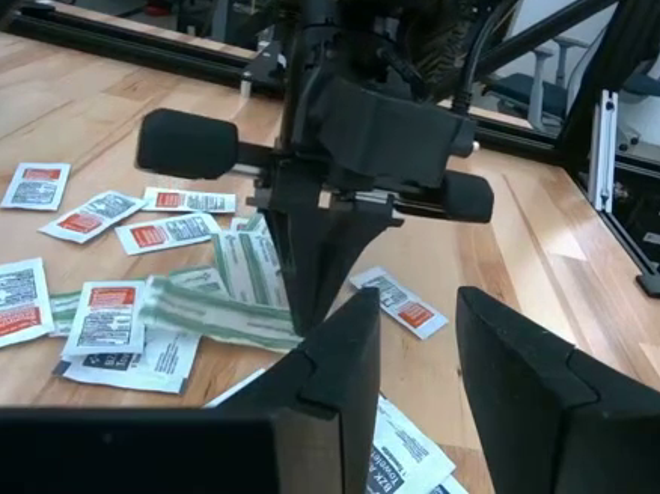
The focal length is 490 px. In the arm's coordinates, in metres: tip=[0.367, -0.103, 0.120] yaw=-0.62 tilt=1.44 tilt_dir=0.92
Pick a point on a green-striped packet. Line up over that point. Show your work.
Green-striped packet: pixel (238, 323)
Spot straight below the gripper: below the picture
Offset right in the picture ~ -0.063 m
Offset up in the picture ~ 0.126 m
Picture right, in the arm's axes = (cos(yaw), sin(yaw)) = (cos(-0.62), sin(-0.62)) = (0.814, -0.581)
Picture up, in the arm's axes = (-sin(yaw), cos(yaw)) = (0.581, 0.814)
Move = offset right * picture right + offset up * picture up = -0.063 * (0.814, -0.581) + 0.126 * (0.581, 0.814) = (0.022, 0.139) m
New position = tip + move = (0.367, -0.103) + (0.022, 0.139) = (0.389, 0.036) m
Distance to move = sqrt(0.022**2 + 0.139**2) = 0.141 m
Already lined up (within 0.02 m)? 0.141 >= 0.02, so no
